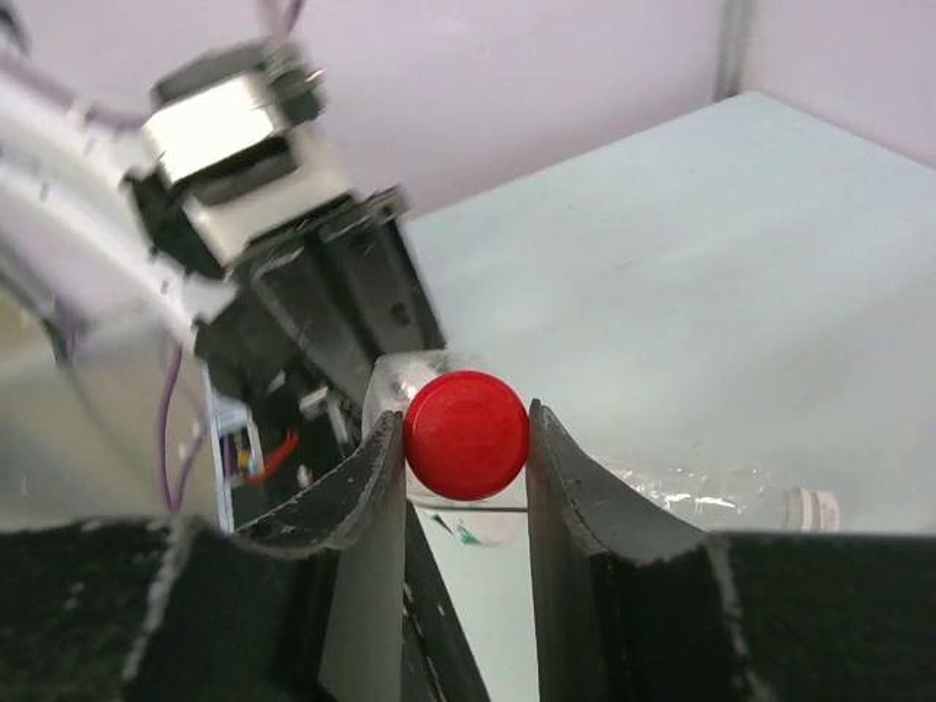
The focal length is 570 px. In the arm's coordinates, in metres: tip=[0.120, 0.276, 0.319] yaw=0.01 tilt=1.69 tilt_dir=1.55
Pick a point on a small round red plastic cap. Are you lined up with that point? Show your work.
Small round red plastic cap: at (465, 424)
Spot straight below the gripper: below the picture
Gap right in the picture ≈ 0.003 m
Gap up in the picture ≈ -0.014 m (measured parallel to the ground, though from here the point appears above the landing spot)
Picture right, in the arm's axes = (cos(yaw), sin(yaw)) = (cos(0.01), sin(0.01)) = (1.000, 0.010)
Picture up, in the arm's axes = (-sin(yaw), cos(yaw)) = (-0.010, 1.000)
Move = gap right × picture right + gap up × picture up = 0.003 × (1.000, 0.010) + (-0.014) × (-0.010, 1.000) = (0.003, -0.014) m
New position = tip + move = (0.120, 0.276) + (0.003, -0.014) = (0.123, 0.262) m
Distance to move = √(0.003² + (-0.014)²) = 0.014 m
Lined up (within 0.02 m)? 0.014 < 0.02, so yes
